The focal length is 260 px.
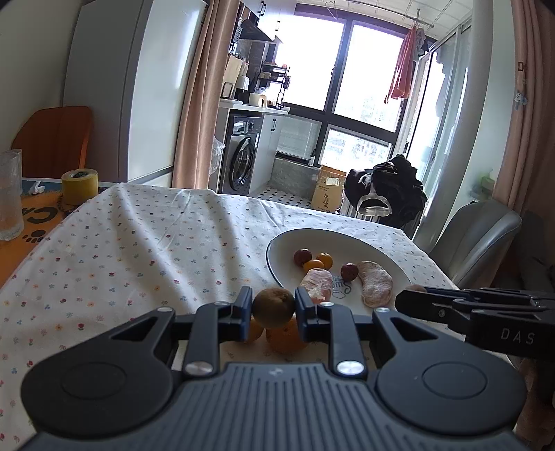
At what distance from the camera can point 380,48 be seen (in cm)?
212.9

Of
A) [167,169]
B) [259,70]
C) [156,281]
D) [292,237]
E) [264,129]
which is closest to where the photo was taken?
[156,281]

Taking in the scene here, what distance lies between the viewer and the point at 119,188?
1.526ft

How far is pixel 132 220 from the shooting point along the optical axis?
36.3 centimetres

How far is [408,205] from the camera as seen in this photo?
1164 mm

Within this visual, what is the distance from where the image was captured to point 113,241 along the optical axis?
12.67 inches

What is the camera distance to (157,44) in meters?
0.727

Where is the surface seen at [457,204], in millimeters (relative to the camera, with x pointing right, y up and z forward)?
(1000, 143, 1144)

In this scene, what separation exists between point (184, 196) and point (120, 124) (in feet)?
1.955

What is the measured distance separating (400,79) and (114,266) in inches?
89.07

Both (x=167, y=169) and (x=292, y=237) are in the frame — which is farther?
(x=167, y=169)

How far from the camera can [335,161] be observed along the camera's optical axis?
285.5 cm

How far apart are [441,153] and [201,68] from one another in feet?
4.773

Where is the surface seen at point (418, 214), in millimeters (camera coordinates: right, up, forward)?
(798, 89, 1266)

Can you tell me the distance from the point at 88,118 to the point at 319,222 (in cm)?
98.1

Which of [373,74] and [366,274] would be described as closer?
[366,274]

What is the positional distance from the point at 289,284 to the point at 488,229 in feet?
3.611

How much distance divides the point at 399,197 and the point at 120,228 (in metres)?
1.202

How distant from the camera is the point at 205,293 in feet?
0.943

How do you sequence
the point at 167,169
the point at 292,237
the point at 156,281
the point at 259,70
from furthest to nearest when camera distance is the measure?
1. the point at 259,70
2. the point at 167,169
3. the point at 292,237
4. the point at 156,281

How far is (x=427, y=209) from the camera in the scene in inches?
49.45

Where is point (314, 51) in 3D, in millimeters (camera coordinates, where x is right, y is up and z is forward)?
(462, 2047, 2407)

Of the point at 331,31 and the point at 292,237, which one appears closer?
the point at 292,237
